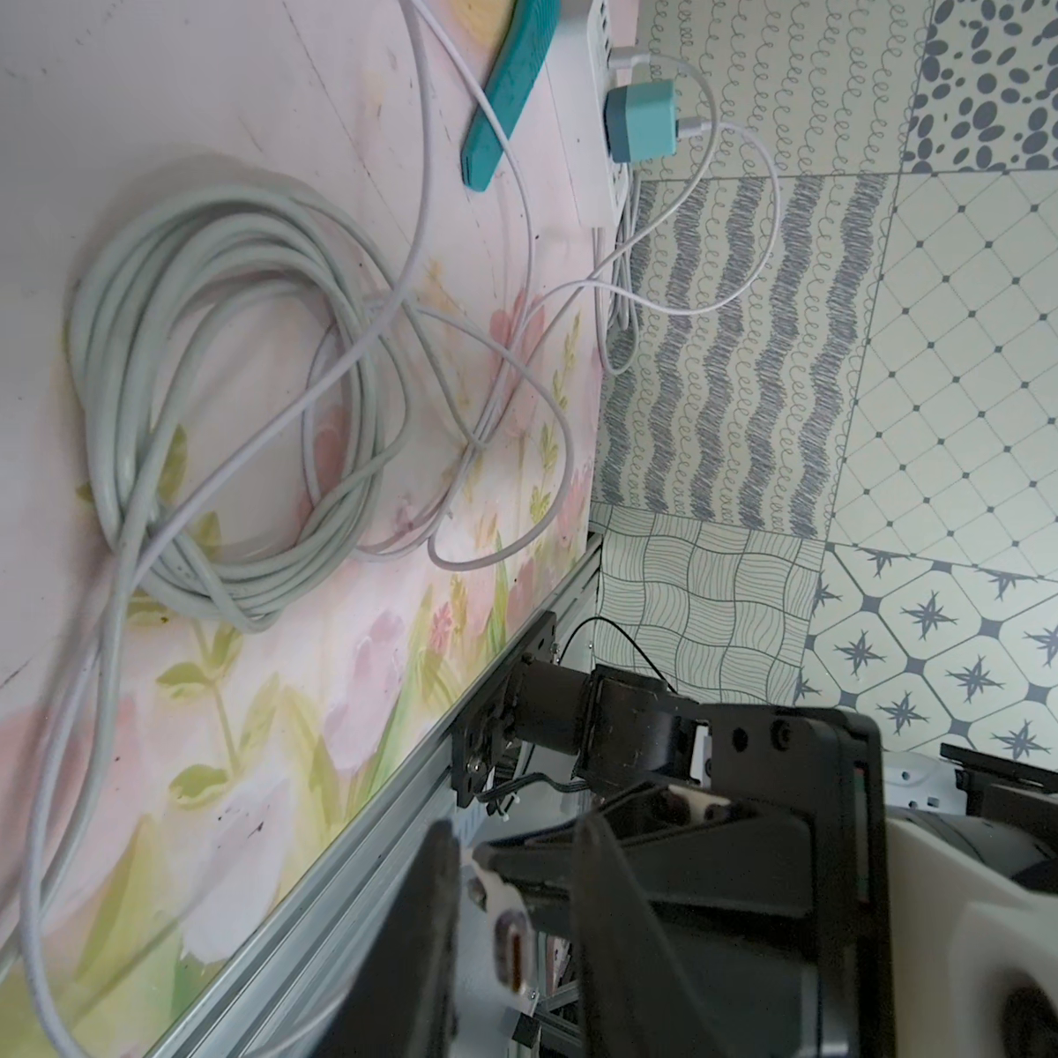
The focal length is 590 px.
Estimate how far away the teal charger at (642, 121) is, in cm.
39.1
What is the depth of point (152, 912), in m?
0.200
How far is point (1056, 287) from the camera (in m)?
0.526
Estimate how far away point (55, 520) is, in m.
0.153
